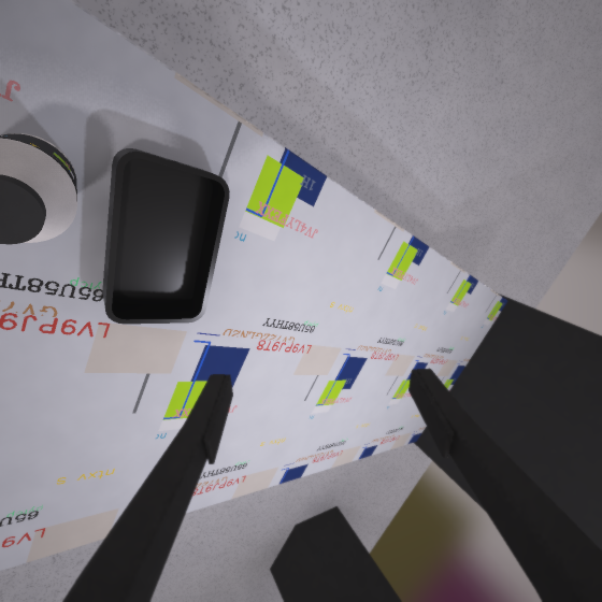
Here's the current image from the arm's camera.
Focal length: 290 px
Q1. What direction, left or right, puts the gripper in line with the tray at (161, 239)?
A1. left

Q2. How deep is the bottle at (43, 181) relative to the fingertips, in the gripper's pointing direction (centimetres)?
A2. roughly 8.1 centimetres

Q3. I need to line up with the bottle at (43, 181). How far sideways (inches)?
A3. 5.7 inches left

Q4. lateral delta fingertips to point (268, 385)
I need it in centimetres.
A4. 6.1 centimetres left

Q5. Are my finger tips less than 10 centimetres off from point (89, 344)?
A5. no

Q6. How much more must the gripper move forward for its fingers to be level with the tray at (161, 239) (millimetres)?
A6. roughly 223 millimetres

